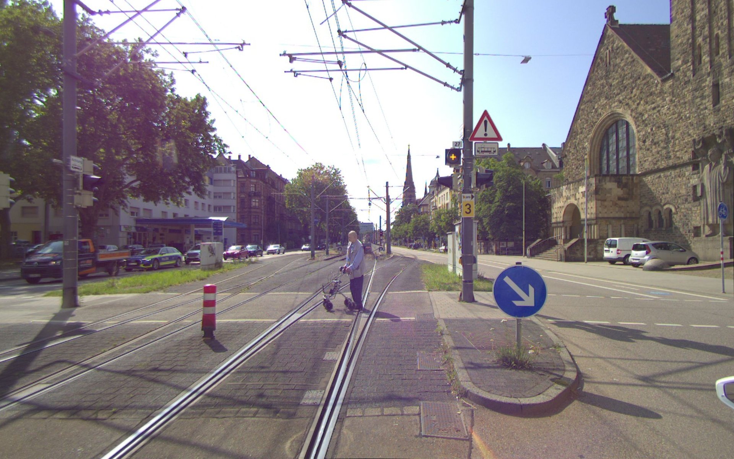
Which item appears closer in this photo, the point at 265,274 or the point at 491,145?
the point at 491,145

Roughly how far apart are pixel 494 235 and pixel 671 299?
122 feet

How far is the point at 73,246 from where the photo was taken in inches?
348

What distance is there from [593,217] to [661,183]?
5.05 meters

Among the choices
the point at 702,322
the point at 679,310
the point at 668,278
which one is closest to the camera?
the point at 702,322

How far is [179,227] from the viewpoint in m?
68.0

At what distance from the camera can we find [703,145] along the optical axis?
2471 cm

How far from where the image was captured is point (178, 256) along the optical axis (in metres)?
27.5

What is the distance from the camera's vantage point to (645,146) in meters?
29.9

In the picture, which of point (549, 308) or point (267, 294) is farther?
point (267, 294)

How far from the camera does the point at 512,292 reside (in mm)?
4337

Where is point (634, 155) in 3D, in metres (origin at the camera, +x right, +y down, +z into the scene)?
(21.85, -6.07, 31.10)

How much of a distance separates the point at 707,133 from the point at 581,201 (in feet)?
31.5

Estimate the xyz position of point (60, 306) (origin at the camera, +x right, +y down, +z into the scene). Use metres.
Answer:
(-6.92, 1.60, 8.43)

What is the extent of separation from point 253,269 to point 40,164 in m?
19.7

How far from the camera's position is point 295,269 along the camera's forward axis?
18.5 m

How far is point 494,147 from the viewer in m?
9.15

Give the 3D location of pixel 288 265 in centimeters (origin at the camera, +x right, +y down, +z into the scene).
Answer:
(-446, 175, 2063)

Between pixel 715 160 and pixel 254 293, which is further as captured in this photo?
pixel 715 160

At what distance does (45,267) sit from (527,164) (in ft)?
265

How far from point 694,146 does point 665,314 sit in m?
24.5

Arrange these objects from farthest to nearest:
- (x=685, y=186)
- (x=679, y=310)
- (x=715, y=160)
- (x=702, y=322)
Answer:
(x=685, y=186), (x=715, y=160), (x=679, y=310), (x=702, y=322)

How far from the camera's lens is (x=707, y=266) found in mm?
19332
